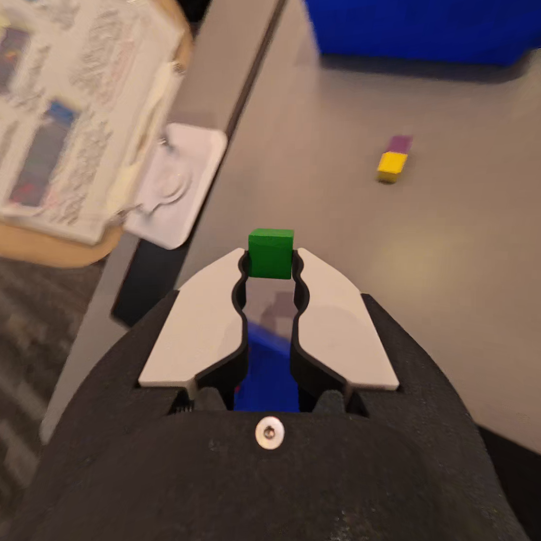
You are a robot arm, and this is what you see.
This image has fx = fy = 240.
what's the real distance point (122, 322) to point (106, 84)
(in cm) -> 36.6 centimeters
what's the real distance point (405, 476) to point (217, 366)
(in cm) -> 4.7 centimeters
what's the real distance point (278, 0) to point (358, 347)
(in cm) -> 62.8 centimeters
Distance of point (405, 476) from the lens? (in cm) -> 4.4 centimeters
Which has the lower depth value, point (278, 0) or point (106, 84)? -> Point (106, 84)
